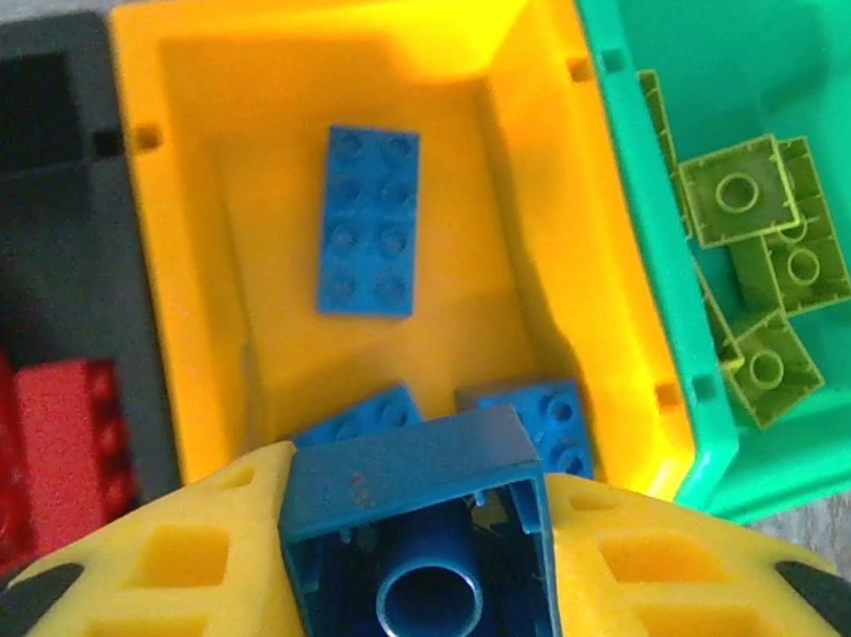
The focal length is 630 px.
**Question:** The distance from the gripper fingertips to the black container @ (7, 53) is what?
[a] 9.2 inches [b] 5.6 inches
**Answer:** [b] 5.6 inches

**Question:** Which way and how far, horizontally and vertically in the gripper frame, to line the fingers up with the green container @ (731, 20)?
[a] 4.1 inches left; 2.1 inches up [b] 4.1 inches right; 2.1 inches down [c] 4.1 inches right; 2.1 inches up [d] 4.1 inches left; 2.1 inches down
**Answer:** [c] 4.1 inches right; 2.1 inches up

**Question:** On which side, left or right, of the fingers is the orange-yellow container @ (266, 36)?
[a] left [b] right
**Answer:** [a] left

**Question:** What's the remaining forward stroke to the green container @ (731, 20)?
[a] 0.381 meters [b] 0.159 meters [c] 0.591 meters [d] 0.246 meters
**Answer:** [b] 0.159 meters

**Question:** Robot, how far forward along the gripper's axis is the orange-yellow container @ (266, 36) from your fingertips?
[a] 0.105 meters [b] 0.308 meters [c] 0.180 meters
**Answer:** [a] 0.105 meters

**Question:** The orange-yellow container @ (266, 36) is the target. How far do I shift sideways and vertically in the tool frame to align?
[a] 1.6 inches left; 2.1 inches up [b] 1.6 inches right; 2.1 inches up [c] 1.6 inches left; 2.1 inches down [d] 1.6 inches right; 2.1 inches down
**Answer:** [a] 1.6 inches left; 2.1 inches up

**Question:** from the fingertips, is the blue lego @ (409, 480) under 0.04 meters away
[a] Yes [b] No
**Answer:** [a] Yes

